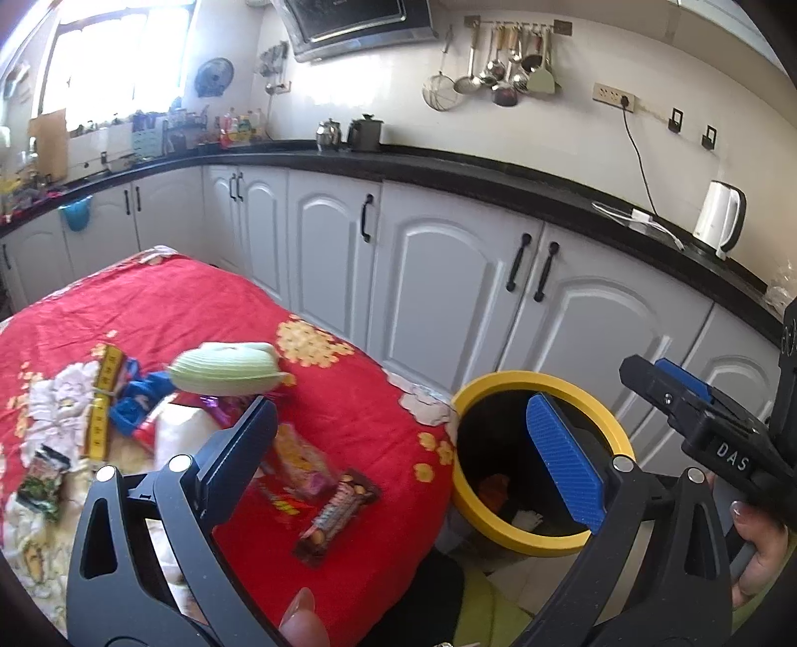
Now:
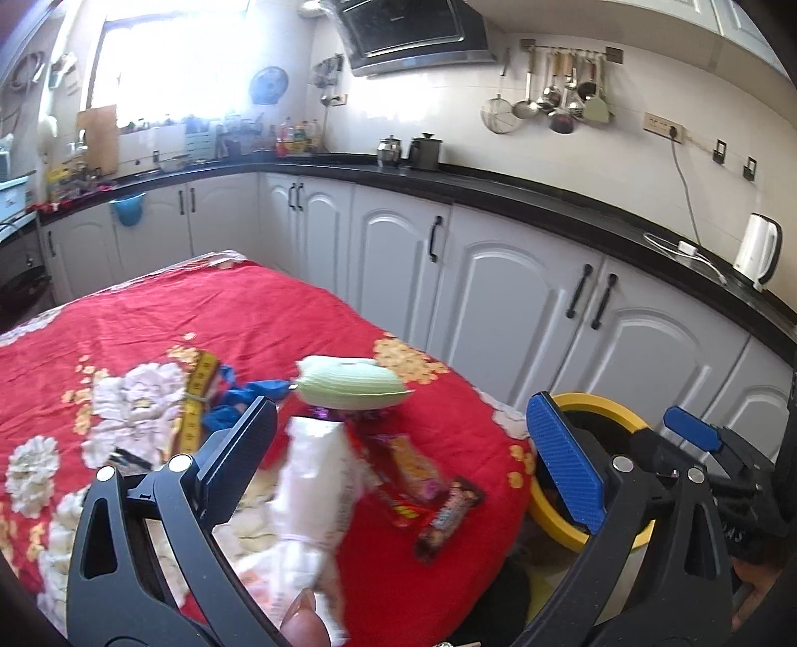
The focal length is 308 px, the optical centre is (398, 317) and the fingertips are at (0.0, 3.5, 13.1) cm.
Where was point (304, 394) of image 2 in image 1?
[176, 380]
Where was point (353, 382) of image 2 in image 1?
[221, 366]
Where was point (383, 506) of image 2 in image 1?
[264, 500]
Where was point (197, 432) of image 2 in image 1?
[104, 425]
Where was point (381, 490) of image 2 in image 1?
[260, 482]
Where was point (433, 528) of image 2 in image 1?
[314, 527]
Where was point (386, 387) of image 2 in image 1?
[254, 370]
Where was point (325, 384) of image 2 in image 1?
[192, 369]
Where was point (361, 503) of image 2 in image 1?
[241, 496]
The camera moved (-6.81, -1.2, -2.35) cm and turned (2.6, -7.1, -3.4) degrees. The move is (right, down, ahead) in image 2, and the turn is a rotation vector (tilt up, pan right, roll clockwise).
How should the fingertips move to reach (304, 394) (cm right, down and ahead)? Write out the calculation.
Same point in image 1: (176, 380)
Lens distortion: too large to triangulate
Depth by eye ≈ 21.0 cm
Right of the camera ≈ -6.8 cm
Down from the camera ≈ 5.6 cm
From the fingertips = (right, down, depth) - fingertips = (-6.8, 5.6, 21.0) - (0.0, 3.5, 13.1) = (-6.8, 2.1, 7.9) cm
Between the fingers? no
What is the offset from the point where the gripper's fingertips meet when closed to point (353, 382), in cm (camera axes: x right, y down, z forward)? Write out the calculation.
Same point in image 1: (221, 366)
Lens distortion: too large to triangulate
Depth by eye ≈ 21.9 cm
Right of the camera ≈ -3.2 cm
Down from the camera ≈ 4.8 cm
From the fingertips = (right, down, depth) - fingertips = (-3.2, 4.8, 21.9) - (0.0, 3.5, 13.1) = (-3.2, 1.3, 8.8) cm
Between the fingers? no
